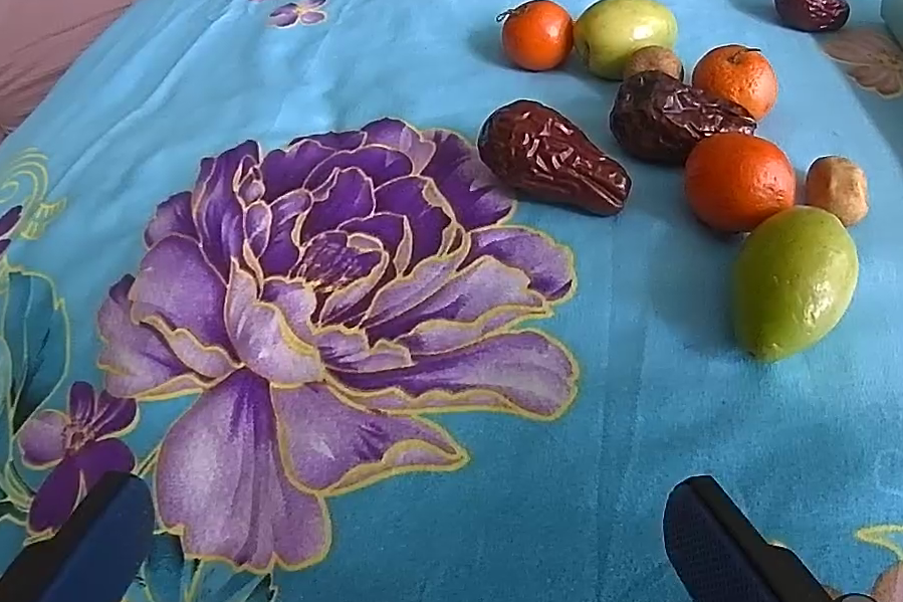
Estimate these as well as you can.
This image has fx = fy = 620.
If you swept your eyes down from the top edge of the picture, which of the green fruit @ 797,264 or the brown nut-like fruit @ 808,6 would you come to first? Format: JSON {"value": "the brown nut-like fruit"}
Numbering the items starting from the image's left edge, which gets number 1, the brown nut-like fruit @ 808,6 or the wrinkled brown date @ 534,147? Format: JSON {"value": "the wrinkled brown date"}
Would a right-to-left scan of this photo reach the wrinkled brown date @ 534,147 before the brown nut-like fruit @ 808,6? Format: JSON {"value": "no"}
